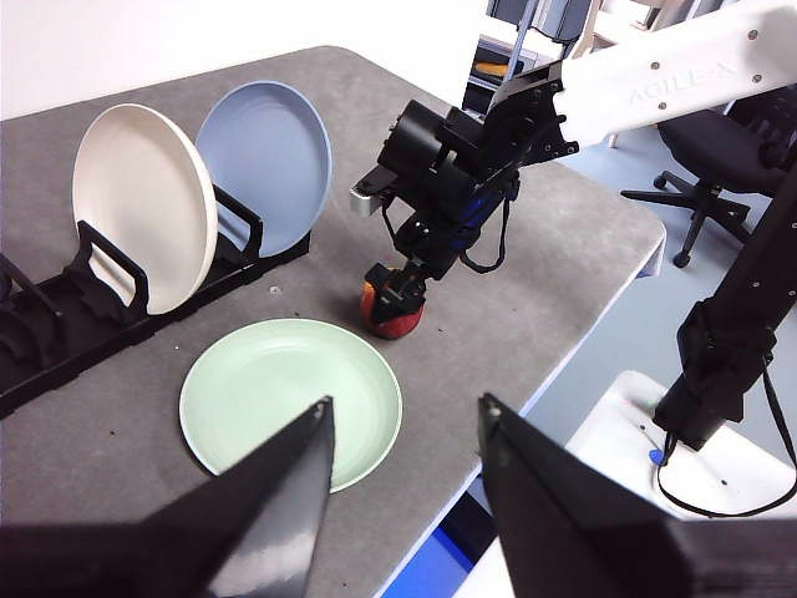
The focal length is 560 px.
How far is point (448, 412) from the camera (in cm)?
57.8
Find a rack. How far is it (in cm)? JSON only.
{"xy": [84, 329], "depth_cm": 56.1}
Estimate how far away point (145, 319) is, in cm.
56.7
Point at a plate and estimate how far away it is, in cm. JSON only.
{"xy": [275, 366], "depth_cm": 57.5}
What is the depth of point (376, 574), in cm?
45.4
